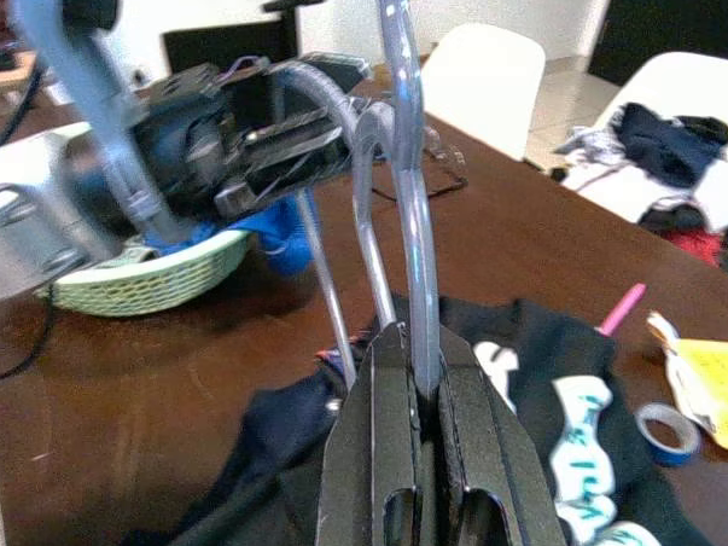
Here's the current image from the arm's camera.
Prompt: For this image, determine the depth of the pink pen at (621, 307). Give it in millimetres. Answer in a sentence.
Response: Measured from the camera, the pink pen at (621, 307) is 450 mm away.

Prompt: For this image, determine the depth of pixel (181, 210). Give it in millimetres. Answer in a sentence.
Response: Measured from the camera, pixel (181, 210) is 200 mm away.

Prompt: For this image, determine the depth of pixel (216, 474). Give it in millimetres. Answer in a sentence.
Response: Measured from the camera, pixel (216, 474) is 342 mm away.

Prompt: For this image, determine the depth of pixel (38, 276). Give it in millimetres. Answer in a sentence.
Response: Measured from the camera, pixel (38, 276) is 200 mm away.

